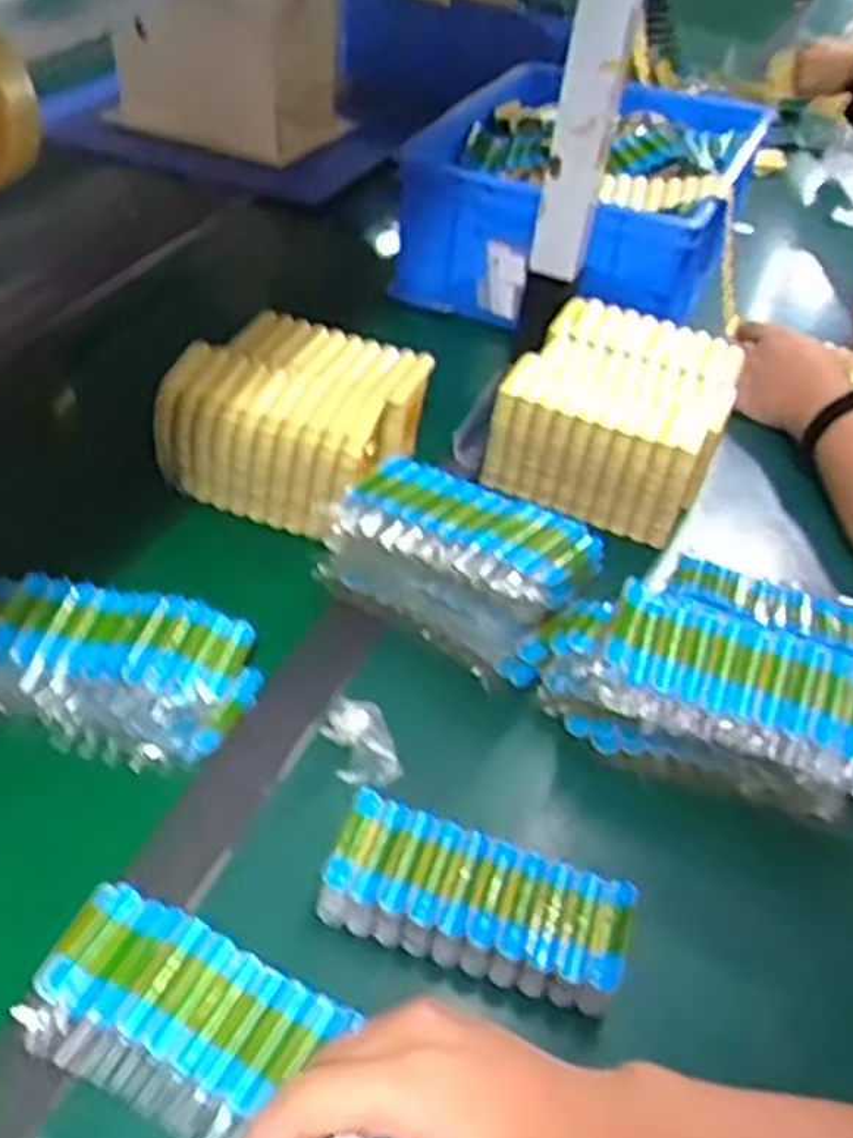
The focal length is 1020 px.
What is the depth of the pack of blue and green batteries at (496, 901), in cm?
53.9
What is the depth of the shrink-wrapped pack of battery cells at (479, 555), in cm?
69.9
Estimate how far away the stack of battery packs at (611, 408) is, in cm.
85.7
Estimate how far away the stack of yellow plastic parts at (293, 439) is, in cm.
81.0
